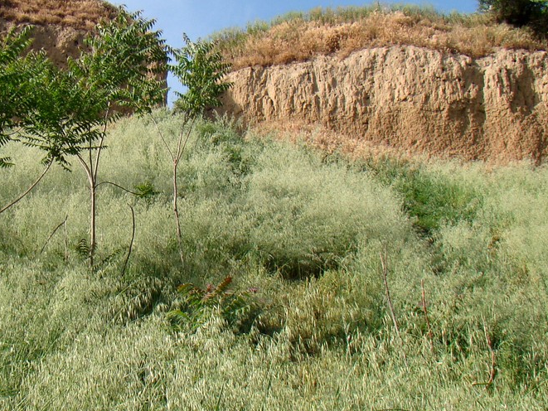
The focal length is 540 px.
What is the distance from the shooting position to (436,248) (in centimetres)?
956

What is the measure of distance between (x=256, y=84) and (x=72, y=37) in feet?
22.6

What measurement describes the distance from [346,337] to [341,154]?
442 inches

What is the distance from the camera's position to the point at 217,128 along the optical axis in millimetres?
16485

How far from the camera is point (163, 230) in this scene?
27.9ft

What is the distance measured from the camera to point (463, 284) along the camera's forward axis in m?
7.50

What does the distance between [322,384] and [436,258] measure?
4.96m

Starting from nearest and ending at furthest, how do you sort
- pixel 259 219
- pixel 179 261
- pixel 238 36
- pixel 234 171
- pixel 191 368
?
pixel 191 368
pixel 179 261
pixel 259 219
pixel 234 171
pixel 238 36

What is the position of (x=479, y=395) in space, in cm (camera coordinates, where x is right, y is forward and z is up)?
(141, 422, -135)

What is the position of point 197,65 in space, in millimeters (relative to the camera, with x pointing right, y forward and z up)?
(-1436, 9859, 2602)

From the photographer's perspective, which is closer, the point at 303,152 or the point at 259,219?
the point at 259,219

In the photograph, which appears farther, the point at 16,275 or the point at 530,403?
the point at 16,275

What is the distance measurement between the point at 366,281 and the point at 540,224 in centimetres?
472

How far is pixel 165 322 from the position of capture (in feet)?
17.8

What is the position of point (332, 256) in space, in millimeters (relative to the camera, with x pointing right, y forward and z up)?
(801, 8396, -756)

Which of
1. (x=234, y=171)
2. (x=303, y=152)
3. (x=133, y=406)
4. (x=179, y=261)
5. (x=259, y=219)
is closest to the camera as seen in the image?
(x=133, y=406)

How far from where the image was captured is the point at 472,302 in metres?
6.71

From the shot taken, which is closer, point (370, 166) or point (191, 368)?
point (191, 368)

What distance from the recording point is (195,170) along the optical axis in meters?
12.4

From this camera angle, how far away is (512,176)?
14.6 meters

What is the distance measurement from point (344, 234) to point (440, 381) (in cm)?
450

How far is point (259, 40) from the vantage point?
18953 mm

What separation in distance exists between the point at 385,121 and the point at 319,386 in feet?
44.2
